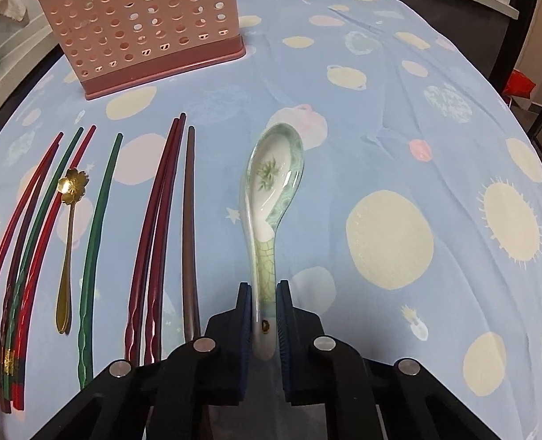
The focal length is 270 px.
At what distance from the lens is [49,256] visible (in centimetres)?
14.2

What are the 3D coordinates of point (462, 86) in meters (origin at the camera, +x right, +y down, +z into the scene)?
(0.198, -0.138, 0.208)

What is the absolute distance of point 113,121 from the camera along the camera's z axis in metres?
0.202

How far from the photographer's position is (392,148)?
0.542ft

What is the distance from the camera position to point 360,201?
14.7cm

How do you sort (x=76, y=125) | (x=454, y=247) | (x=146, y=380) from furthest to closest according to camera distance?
(x=76, y=125) → (x=454, y=247) → (x=146, y=380)

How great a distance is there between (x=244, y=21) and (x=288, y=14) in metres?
0.062

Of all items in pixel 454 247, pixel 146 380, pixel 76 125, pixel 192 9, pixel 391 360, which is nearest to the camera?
pixel 146 380

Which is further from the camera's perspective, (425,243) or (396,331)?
(425,243)

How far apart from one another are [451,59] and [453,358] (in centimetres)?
32.5

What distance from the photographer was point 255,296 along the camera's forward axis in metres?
0.120

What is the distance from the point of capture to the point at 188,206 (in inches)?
5.96

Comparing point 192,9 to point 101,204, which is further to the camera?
point 192,9

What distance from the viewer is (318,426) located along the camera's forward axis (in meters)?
0.093

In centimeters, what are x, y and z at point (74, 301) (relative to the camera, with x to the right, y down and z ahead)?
(-11.5, 4.7, 12.6)

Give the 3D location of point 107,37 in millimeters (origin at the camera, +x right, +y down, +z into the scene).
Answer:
(-151, -172, 180)

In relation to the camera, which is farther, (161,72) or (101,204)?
(161,72)

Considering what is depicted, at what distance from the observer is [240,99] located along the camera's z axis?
197mm

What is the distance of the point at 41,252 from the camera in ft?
0.469

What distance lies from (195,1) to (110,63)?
10.5cm

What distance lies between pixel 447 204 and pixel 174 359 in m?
0.162

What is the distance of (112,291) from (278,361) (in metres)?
0.096

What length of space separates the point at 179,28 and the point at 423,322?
289mm
